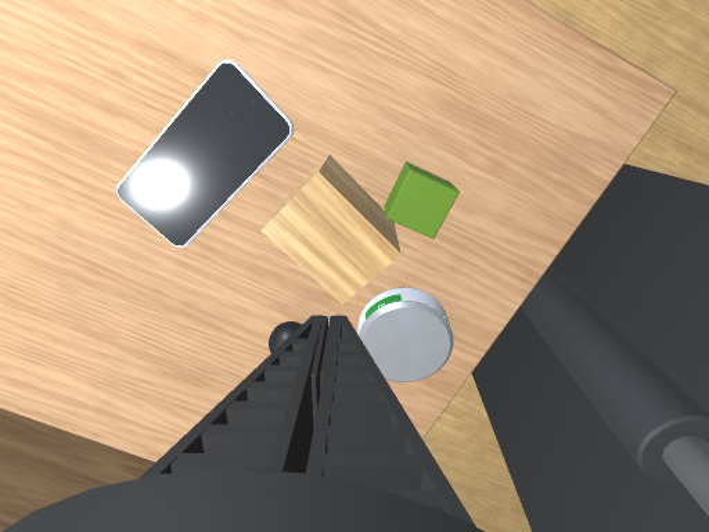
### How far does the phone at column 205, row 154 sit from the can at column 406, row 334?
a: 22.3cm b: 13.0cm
a: 22.3cm

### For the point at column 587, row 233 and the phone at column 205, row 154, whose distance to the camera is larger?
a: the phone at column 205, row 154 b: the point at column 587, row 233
b: the point at column 587, row 233

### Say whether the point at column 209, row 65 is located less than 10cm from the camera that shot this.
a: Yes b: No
b: No

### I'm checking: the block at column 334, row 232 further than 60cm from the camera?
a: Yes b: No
b: No

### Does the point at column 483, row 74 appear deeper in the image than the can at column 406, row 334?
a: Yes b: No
b: No

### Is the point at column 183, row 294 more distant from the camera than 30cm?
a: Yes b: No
a: Yes

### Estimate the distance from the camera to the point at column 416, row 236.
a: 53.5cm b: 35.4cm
b: 35.4cm

